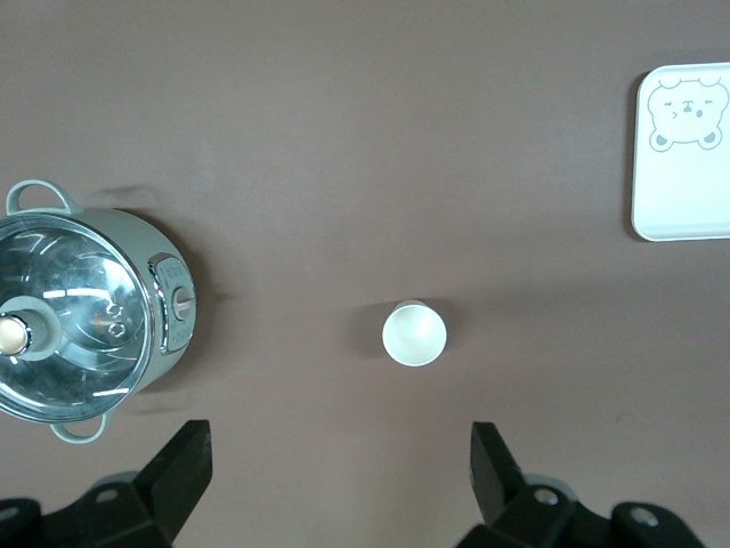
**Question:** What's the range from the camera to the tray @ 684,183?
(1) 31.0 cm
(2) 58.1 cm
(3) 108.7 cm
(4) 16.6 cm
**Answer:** (2)

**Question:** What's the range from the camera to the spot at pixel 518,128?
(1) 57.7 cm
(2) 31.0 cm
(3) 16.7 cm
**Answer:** (1)

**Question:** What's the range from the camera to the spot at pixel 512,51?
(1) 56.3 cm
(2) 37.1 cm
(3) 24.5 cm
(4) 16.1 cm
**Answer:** (1)

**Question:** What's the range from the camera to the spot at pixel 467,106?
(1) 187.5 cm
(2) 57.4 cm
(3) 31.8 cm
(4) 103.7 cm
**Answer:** (2)

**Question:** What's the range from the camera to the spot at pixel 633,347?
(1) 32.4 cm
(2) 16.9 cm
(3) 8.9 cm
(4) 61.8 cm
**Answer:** (4)

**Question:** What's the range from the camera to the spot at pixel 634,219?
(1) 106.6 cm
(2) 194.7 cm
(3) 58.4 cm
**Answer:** (3)

